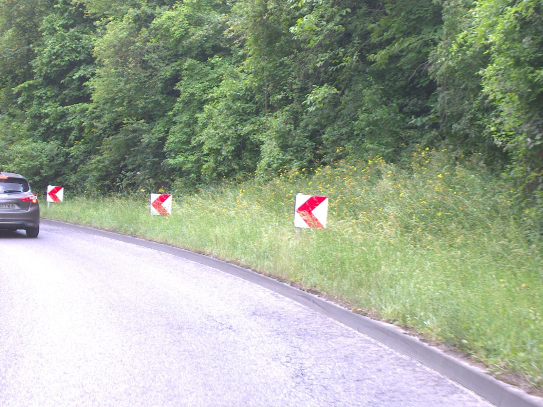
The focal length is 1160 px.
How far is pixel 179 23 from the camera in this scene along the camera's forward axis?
32.3m

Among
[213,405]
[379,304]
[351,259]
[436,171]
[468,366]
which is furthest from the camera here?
[436,171]

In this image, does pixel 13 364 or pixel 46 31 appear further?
pixel 46 31

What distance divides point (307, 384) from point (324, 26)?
1485cm

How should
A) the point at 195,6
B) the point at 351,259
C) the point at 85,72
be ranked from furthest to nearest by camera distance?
the point at 85,72 → the point at 195,6 → the point at 351,259

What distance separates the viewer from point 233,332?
11.7m

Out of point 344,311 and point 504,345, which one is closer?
point 504,345

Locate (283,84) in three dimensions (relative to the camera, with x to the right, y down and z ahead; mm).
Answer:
(287, -2843, 27941)

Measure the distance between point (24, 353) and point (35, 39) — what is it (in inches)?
1394

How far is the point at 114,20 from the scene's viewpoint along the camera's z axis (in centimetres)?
4090

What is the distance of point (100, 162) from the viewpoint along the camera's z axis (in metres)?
38.0

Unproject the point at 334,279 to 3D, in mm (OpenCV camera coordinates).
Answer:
(765, 923, 14161)

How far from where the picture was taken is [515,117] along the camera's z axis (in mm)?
17013

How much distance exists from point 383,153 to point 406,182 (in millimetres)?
4152

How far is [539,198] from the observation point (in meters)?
16.5

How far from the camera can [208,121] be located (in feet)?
102

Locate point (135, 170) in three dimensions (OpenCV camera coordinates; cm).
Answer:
(-421, -101, 3600)

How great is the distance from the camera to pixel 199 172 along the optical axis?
109ft

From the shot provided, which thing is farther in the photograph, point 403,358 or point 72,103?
point 72,103

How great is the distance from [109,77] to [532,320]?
3193cm

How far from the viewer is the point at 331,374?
9.17 meters

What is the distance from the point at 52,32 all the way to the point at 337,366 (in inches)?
1426

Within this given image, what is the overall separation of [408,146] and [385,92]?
1.16 m
